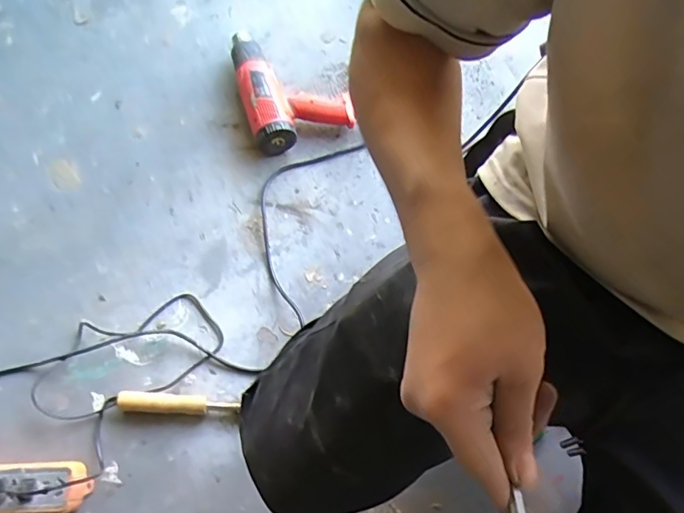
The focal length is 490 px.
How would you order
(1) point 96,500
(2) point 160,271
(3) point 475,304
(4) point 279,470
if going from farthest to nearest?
(2) point 160,271 > (1) point 96,500 > (4) point 279,470 > (3) point 475,304

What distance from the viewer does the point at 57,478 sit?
0.67 m

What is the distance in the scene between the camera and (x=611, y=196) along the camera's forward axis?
321 millimetres

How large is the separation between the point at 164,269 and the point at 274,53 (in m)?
0.47

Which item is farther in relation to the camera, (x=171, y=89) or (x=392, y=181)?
(x=171, y=89)

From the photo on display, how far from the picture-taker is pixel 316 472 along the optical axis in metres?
0.42

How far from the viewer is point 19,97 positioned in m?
0.93

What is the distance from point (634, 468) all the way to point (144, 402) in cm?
60.0

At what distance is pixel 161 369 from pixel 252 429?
352 mm

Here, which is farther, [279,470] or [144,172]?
[144,172]

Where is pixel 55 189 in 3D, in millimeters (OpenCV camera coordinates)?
(-501, -117, 861)

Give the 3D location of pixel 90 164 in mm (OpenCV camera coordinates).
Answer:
(-446, -164, 873)

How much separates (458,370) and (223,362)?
57.2cm

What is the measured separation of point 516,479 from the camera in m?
0.25

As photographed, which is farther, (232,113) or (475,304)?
(232,113)

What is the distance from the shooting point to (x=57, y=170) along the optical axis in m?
0.86

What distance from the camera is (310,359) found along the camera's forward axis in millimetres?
449

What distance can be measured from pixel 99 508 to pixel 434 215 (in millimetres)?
678

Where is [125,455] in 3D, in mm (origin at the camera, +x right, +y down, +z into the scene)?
(-305, 281, 700)

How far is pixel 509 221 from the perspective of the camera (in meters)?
0.41

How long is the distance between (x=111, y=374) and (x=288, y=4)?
75.0 centimetres

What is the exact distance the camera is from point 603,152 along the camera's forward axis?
0.30 m

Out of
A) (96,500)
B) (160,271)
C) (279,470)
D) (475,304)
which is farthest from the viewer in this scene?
(160,271)
